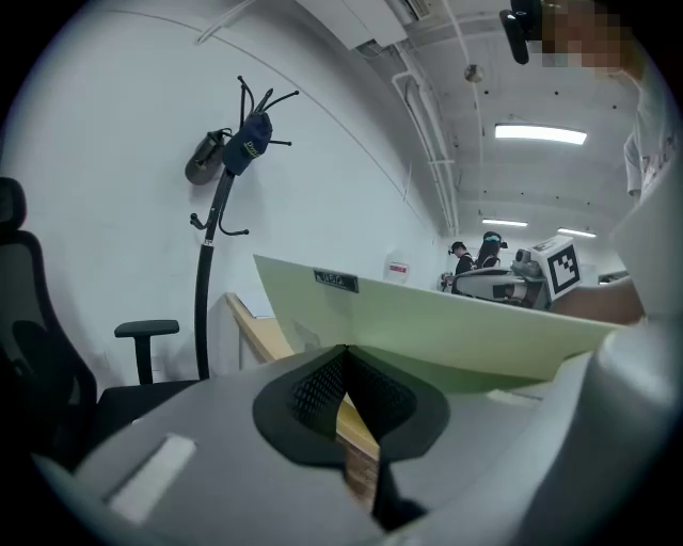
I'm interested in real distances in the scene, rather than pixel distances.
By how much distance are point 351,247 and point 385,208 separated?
746mm

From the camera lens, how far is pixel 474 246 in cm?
411.7

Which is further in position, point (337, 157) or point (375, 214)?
point (375, 214)

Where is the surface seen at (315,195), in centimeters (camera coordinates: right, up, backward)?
(-18.3, 49.3, -100.1)

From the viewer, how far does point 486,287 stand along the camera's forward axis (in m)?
0.191

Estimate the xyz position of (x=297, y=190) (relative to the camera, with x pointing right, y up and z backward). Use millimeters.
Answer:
(-277, 483, -896)

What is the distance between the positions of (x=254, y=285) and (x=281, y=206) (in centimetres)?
46.2

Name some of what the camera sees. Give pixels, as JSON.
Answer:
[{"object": "cover", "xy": [427, 319]}]

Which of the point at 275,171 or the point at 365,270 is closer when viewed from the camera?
the point at 275,171

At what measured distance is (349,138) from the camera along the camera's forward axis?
1135 millimetres

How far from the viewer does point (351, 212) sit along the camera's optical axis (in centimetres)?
130.3

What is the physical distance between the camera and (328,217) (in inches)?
44.05

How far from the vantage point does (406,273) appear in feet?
5.940

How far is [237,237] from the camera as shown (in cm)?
69.5

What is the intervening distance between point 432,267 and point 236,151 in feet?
16.219

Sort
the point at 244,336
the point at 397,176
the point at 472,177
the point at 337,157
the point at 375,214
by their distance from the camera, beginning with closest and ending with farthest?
the point at 244,336
the point at 337,157
the point at 375,214
the point at 397,176
the point at 472,177

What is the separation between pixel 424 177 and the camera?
2.764m

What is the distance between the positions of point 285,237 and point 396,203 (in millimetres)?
1600
